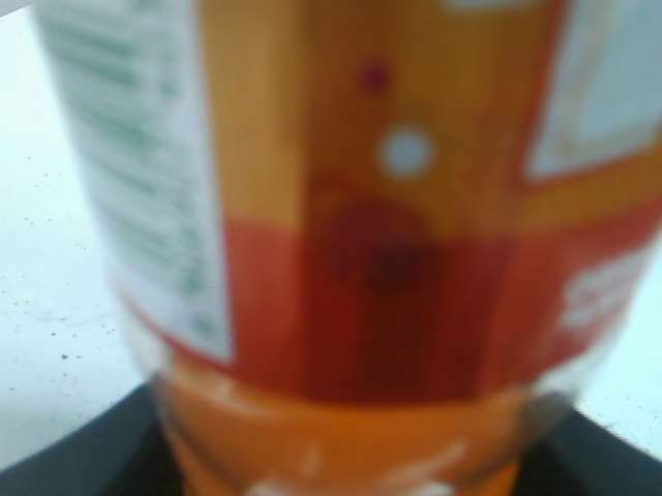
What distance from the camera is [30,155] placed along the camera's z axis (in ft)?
0.794

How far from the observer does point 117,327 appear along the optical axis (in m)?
0.163

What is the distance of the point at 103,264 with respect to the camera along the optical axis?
186 millimetres

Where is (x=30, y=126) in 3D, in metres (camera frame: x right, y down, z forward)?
(-0.153, -0.053, 0.261)

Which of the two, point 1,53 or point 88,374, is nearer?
point 88,374

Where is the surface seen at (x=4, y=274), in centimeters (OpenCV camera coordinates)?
(-11.4, 1.5, 18.0)

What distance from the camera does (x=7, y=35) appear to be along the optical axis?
0.283 m

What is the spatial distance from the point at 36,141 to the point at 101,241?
3.66 inches

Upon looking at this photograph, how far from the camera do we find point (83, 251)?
0.627ft

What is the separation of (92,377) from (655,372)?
0.168 m

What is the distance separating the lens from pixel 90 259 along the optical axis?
188 millimetres

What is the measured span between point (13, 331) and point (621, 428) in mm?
181

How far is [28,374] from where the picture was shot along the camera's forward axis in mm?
148

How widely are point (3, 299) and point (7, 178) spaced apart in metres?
0.079

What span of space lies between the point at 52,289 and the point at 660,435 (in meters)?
0.192

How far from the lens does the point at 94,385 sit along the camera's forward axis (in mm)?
146

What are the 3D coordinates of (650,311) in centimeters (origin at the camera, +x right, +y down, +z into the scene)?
(11.0, 2.8, 17.7)

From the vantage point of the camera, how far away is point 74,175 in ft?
0.758

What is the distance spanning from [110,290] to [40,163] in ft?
0.326
